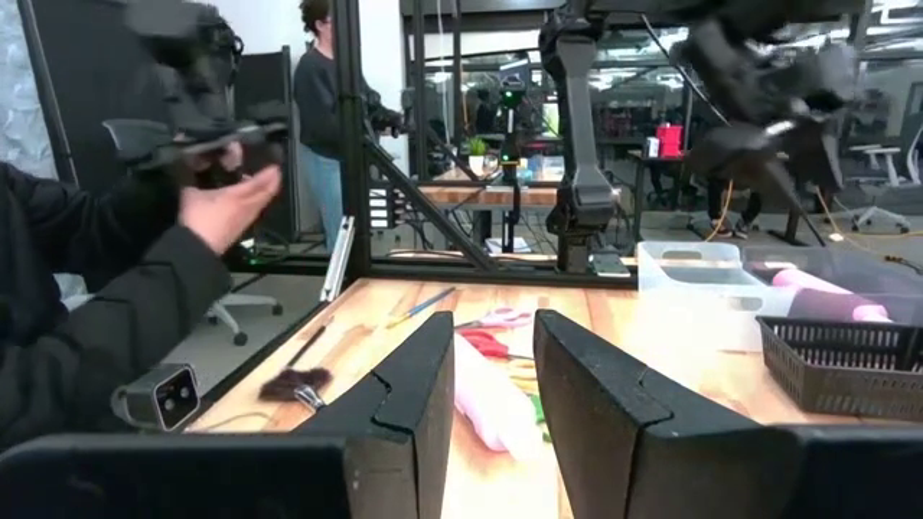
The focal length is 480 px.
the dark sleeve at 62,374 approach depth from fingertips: 19.7 cm
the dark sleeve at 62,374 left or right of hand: Left
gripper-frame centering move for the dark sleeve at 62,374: 30.4 cm to the left / 14.6 cm down
